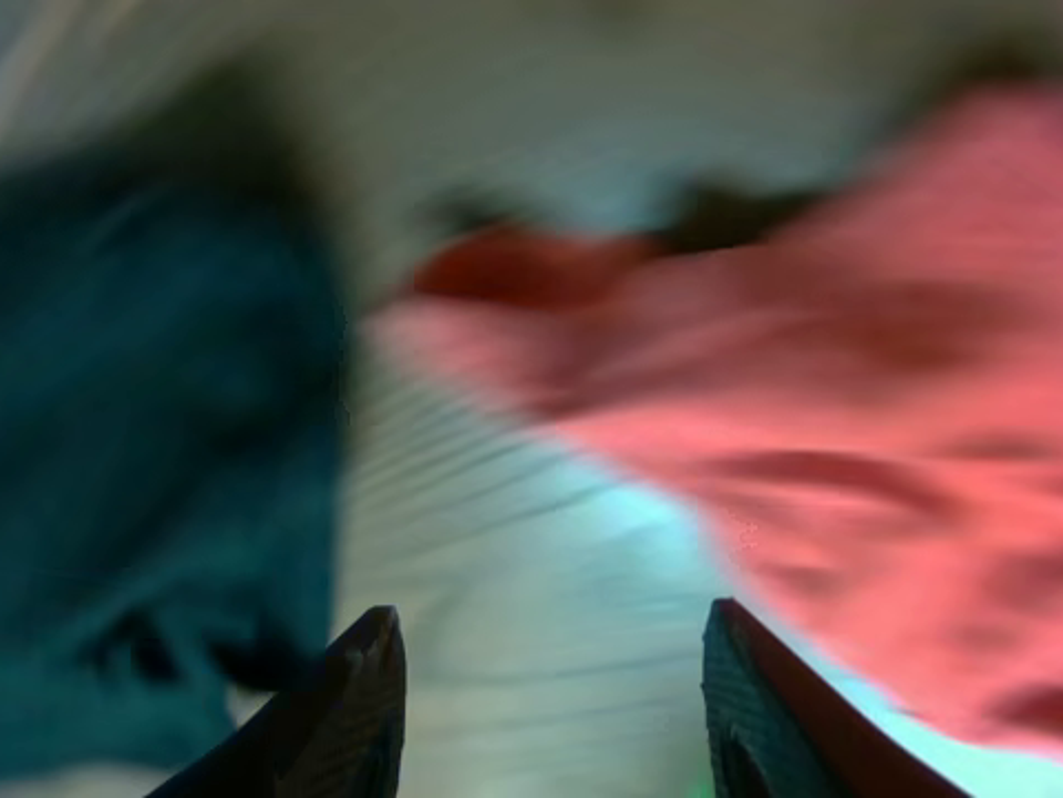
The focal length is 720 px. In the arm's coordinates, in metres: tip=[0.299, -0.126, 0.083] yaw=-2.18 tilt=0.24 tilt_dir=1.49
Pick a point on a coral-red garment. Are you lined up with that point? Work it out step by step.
Coral-red garment: pixel (937, 386)
Where the gripper would land: (612, 414)
Error right in the picture ≈ 0.060 m
Error up in the picture ≈ 0.012 m
Picture right, in the arm's axes = (cos(yaw), sin(yaw)) = (cos(-2.18), sin(-2.18)) = (-0.572, -0.820)
Picture up, in the arm's axes = (-sin(yaw), cos(yaw)) = (0.820, -0.572)
Move = error right * picture right + error up * picture up = 0.060 * (-0.572, -0.820) + 0.012 * (0.820, -0.572) = (-0.024, -0.056) m
Target = tip + move = (0.299, -0.126) + (-0.024, -0.056) = (0.275, -0.182) m
Length of the move = sqrt((-0.024)^2 + (-0.056)^2) = 0.061 m
Lined up (within 0.02 m)? 0.061 >= 0.02, so no
